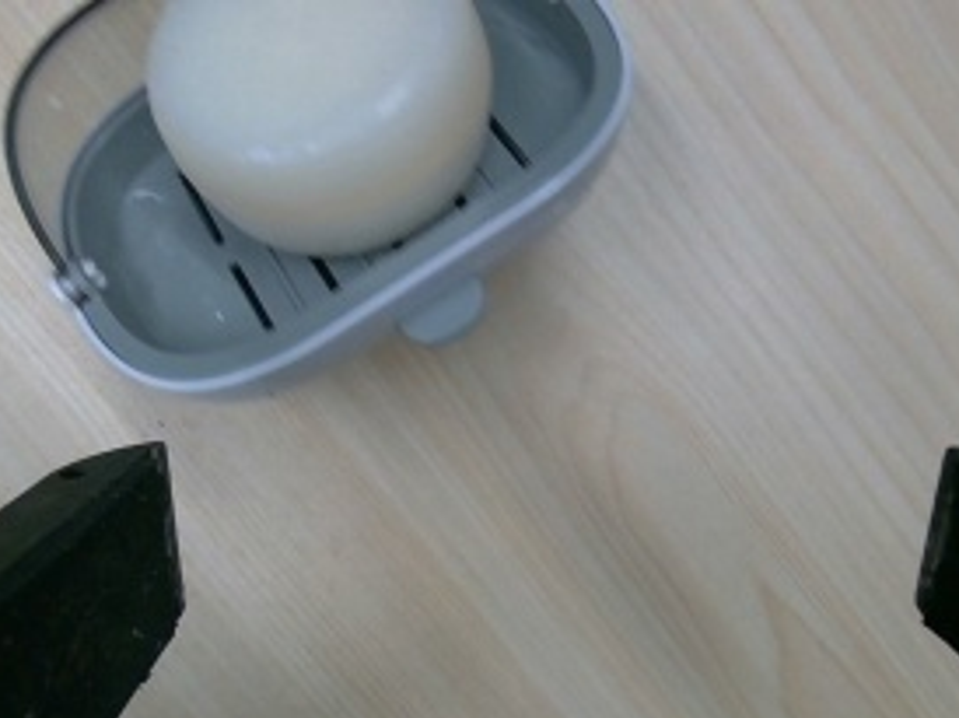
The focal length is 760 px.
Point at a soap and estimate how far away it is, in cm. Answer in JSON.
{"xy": [316, 96], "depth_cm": 13.8}
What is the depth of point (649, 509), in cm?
21.8
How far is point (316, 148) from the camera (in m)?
0.140
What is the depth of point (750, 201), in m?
0.215
